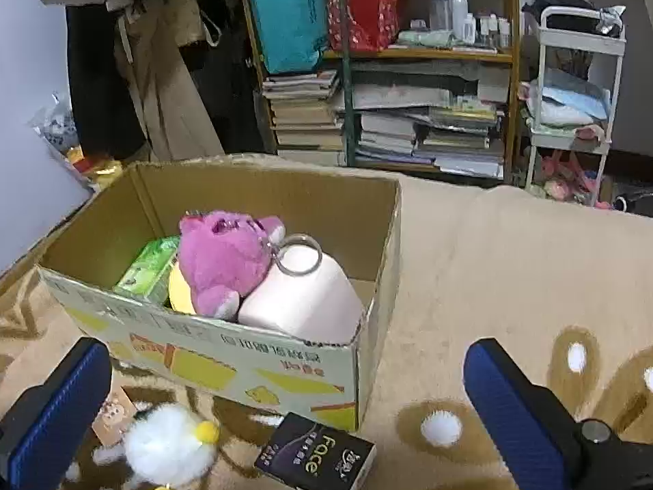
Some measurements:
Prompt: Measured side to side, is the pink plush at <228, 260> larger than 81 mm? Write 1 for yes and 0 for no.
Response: 0

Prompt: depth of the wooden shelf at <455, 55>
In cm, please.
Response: 90.9 cm

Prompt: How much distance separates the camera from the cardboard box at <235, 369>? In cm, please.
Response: 24.8 cm

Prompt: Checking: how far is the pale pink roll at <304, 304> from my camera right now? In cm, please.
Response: 21.1 cm

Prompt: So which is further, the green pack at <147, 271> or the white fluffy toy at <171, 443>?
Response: the green pack

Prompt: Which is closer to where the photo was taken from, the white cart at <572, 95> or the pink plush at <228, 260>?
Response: the pink plush

